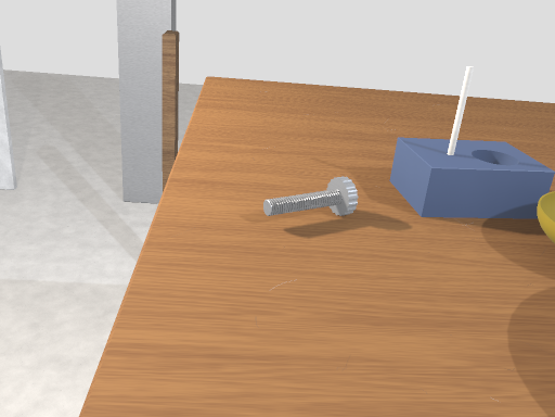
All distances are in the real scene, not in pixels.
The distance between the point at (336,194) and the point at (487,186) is 10 cm.
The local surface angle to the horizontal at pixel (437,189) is 90 deg.
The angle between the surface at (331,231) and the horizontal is 0 deg.
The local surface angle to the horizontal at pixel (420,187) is 90 deg.
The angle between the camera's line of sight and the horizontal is 24 deg.
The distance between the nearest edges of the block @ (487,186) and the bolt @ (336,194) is 5 cm.
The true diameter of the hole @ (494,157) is 3 cm.
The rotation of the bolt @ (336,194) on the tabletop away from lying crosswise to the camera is 30 deg.
